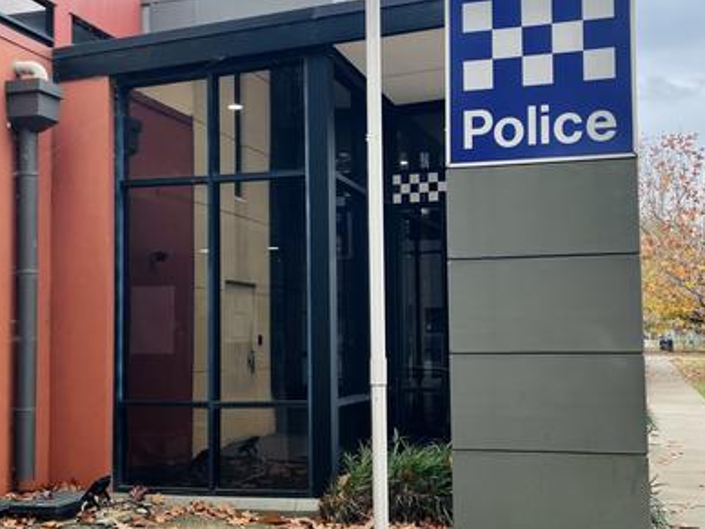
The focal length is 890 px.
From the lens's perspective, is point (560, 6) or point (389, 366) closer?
point (560, 6)

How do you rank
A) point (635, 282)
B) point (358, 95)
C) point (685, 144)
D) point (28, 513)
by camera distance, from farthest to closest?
1. point (685, 144)
2. point (358, 95)
3. point (28, 513)
4. point (635, 282)

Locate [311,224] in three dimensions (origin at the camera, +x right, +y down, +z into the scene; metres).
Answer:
(-0.37, -0.36, 8.15)

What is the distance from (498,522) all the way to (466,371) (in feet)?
3.27

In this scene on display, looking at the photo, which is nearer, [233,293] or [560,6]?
[560,6]

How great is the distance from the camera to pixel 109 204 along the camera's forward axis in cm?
873

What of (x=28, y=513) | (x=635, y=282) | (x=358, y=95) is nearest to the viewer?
(x=635, y=282)

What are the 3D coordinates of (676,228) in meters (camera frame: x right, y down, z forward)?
(10.24, -1.15, 27.99)

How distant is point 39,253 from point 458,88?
15.3ft

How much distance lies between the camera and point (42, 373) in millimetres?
8595

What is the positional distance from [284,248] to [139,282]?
151 centimetres

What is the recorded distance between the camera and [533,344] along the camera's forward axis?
584 centimetres

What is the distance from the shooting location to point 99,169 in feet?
28.8

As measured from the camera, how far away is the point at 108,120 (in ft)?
28.8

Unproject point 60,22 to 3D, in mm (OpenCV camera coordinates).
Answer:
(-3240, -2687, 10059)

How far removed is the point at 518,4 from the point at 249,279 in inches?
148

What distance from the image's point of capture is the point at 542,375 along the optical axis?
19.0ft

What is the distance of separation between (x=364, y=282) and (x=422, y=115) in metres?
2.23

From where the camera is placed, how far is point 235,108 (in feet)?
28.2

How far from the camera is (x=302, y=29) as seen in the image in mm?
8108

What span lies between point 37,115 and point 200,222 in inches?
69.0

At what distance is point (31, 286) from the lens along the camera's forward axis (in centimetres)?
835

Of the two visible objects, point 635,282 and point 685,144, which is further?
point 685,144
